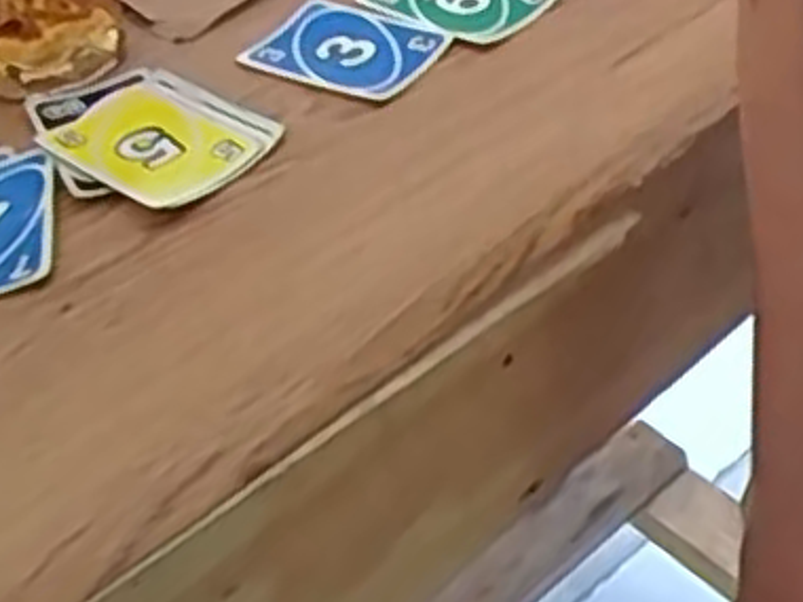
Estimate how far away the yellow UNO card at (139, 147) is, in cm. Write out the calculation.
Endpoints: (37, 98), (240, 177)
True size ≈ 8.9 cm
Size in the image = √((240 - 37)² + (177 - 98)²) = 218 px
Focal length ≈ 1300 px
Distance = focal length · true size / size in the image = 1300 · 8.9 / 218 = 53.1 cm
